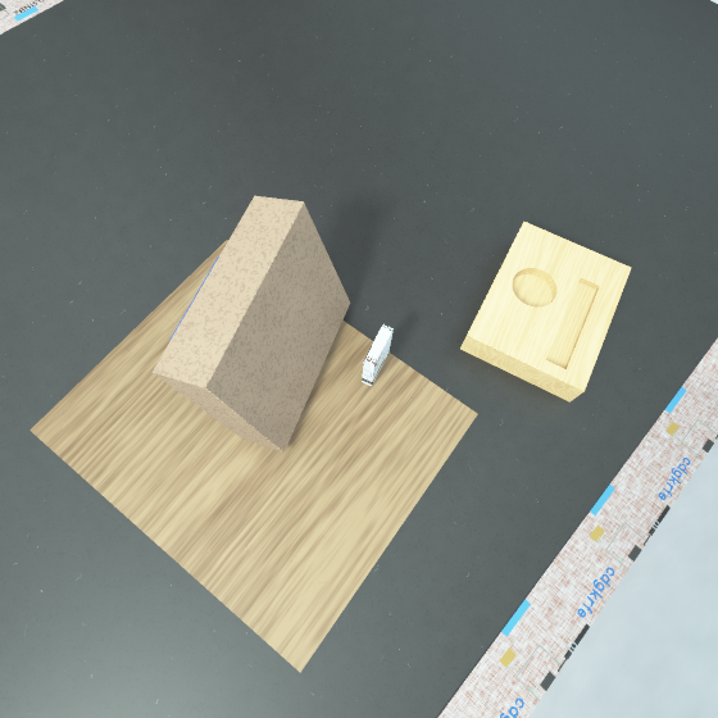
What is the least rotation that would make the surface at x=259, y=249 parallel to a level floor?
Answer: about 17°
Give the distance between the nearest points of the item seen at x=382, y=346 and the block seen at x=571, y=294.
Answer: about 7 centimeters
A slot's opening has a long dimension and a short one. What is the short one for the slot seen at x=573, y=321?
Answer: about 2 centimeters
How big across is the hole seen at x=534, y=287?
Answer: about 4 centimeters
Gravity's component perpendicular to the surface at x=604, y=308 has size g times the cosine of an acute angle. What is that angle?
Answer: about 0°
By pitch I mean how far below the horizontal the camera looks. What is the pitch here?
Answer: about 68°
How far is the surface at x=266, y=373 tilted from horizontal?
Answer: about 73°
